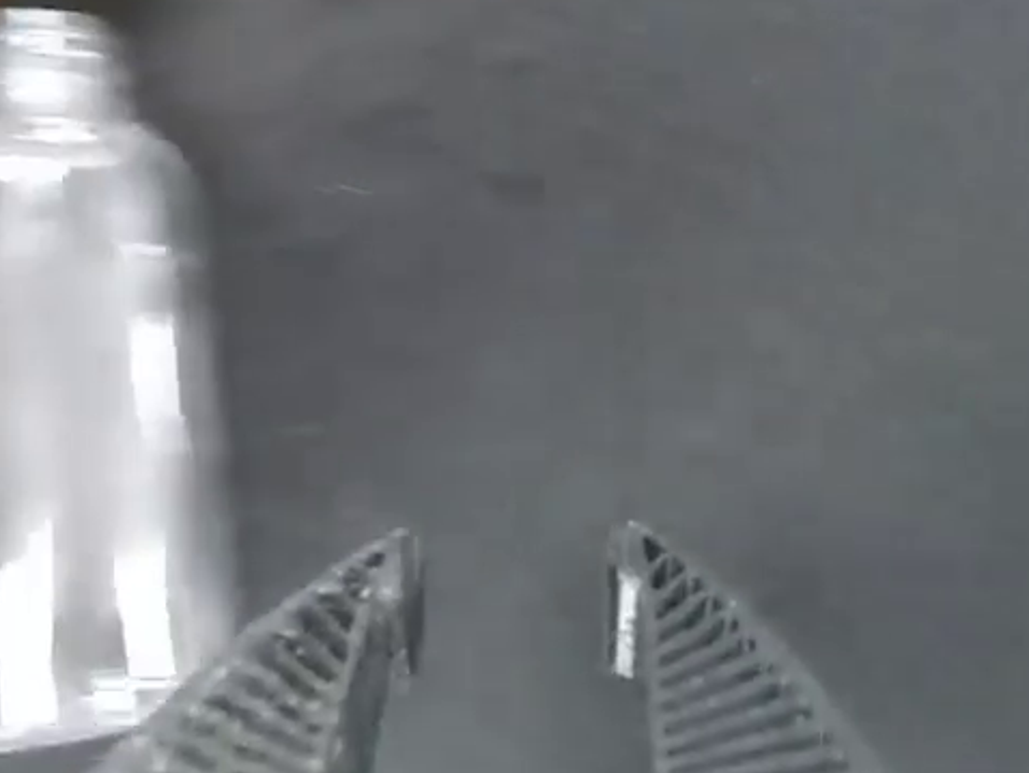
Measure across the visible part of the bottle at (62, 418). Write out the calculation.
True size ≈ 13.1 cm
Edge pixels: (34, 10), (85, 736)
Size in the image = √((85 - 34)² + (736 - 10)²) = 728 px
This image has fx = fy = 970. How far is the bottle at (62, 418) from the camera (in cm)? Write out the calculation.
Depth = focal length × true size / size in the image = 970 × 13.1 / 728 = 17.5 cm
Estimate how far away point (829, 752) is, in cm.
9.1
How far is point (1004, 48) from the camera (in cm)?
20.6
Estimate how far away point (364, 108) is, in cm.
18.8
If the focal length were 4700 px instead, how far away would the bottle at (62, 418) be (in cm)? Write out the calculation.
Depth = focal length × true size / size in the image = 4700 × 13.1 / 728 = 84.6 cm
